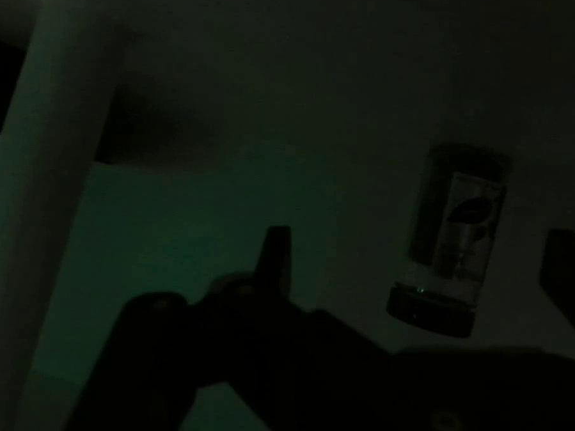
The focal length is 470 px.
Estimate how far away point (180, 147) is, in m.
0.395
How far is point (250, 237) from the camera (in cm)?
37.7
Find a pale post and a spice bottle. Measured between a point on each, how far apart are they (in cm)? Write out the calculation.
Pale post: at (45, 163), depth ≈ 16.8 cm
Spice bottle: at (460, 239), depth ≈ 22.0 cm
Offset in the image plane ≈ 16.6 cm
Depth offset = 22.0 − 16.8 = 5.2 cm
Distance = √(offset in the image plane² + depth offset²) = √(16.6² + 5.2²) = 17.4 cm
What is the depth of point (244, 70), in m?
0.203
